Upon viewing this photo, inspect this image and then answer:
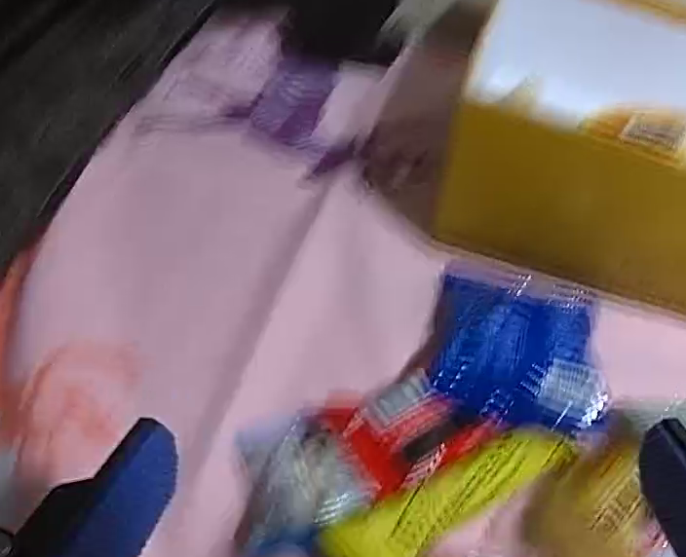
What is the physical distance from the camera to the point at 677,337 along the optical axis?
1.113 feet

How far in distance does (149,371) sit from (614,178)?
0.269 m

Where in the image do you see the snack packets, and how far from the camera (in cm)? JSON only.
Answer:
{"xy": [455, 494], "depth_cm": 24.6}

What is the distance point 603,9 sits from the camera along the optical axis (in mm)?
418

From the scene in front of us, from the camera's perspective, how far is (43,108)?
0.320 m

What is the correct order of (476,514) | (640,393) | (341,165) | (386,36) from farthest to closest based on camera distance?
(386,36) > (341,165) > (640,393) > (476,514)

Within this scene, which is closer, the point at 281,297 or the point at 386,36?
the point at 281,297

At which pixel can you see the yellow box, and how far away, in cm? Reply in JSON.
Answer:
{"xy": [679, 221], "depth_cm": 28.5}

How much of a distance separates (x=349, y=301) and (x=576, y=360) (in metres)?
0.134

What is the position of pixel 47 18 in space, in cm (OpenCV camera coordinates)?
(-19.2, -16.1, 32.2)

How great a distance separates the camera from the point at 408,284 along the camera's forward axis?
1.181ft

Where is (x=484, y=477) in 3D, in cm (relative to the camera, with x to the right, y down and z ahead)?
(6.3, 9.1, 25.7)

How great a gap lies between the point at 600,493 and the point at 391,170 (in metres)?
0.265

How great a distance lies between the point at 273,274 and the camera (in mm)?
362

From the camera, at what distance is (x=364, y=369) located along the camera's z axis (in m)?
0.324

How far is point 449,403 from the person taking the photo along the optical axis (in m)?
0.280

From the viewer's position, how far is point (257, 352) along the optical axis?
0.326m

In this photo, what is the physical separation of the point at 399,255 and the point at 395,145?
10.9 cm

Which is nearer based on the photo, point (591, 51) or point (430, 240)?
point (430, 240)
